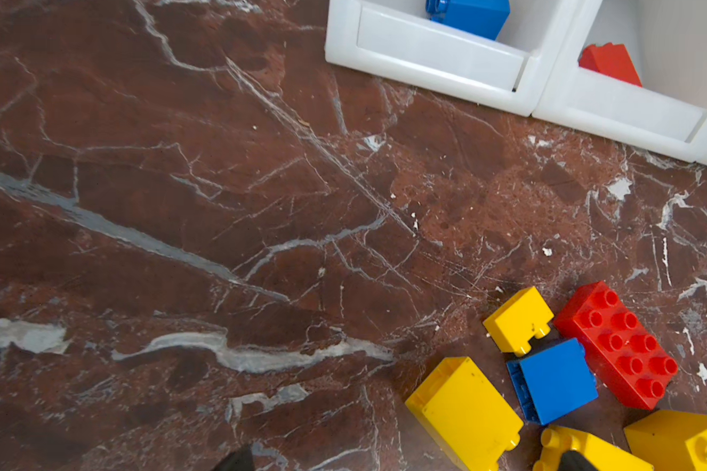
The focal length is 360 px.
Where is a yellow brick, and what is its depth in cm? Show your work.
Pixel: (457, 403)
Endpoints: (438, 443), (498, 392)
Span in the image = √((498 - 438)² + (443 - 392)²) = 79 px
Real span ≈ 3.5 cm
Distance from the camera = focal length · real span / span in the image = 360 · 3.5 / 79 = 15.9 cm
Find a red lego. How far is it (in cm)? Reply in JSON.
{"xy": [635, 367], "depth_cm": 20.0}
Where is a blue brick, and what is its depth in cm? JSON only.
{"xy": [467, 3], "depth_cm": 20.8}
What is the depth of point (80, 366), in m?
0.156
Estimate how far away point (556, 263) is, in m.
0.225
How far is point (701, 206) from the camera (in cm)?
26.5
